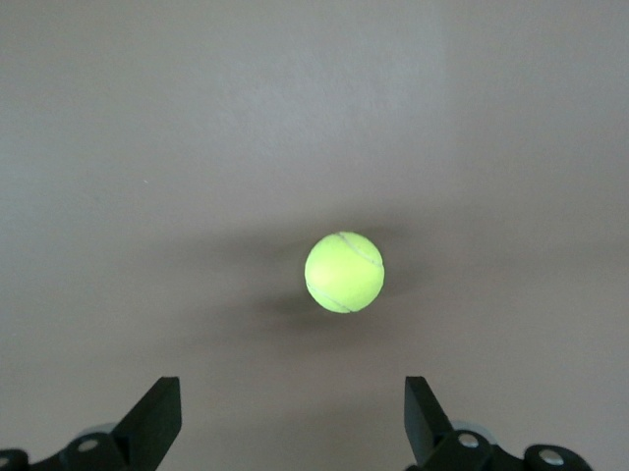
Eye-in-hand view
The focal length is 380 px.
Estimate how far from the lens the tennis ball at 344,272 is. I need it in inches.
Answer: The tennis ball at 344,272 sits about 11.8 inches away.
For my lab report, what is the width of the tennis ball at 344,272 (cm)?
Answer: About 6.3 centimetres across.
